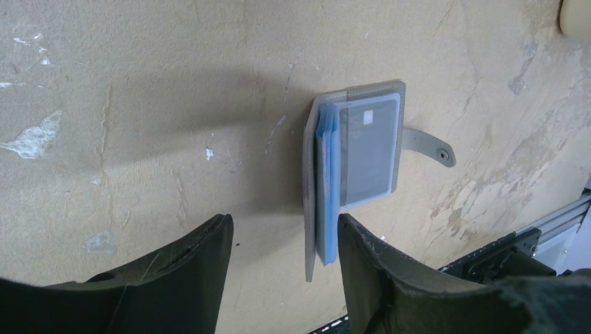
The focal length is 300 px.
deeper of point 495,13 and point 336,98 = Point 495,13.
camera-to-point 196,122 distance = 7.1 inches.
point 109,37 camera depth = 5.7 inches.
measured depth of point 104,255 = 7.3 inches.
